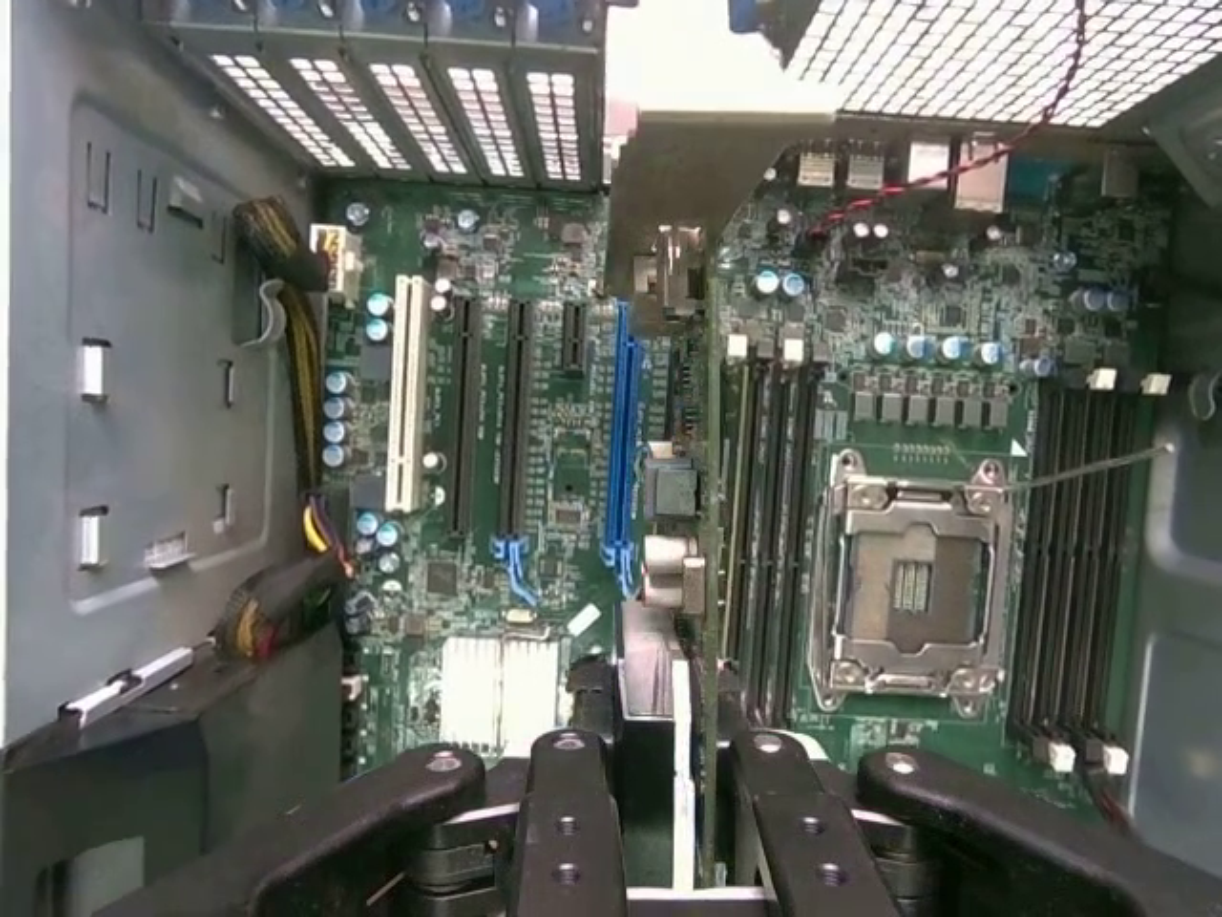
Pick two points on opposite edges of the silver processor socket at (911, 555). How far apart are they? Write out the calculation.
True size ≈ 8.3 cm
Endpoints: (903, 693), (916, 479)
Size in pixels = √((916 - 903)² + (693 - 479)²) = 214 px
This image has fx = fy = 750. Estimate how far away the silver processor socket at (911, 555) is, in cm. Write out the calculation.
Depth = focal length · true size / size in pixels = 750 · 8.3 / 214 = 29.1 cm
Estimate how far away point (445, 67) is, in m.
0.19
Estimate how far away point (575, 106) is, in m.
0.21
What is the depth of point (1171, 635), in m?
0.28
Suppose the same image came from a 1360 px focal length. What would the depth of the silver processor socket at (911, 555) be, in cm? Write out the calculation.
Depth = focal length · true size / size in pixels = 1360 · 8.3 / 214 = 52.7 cm
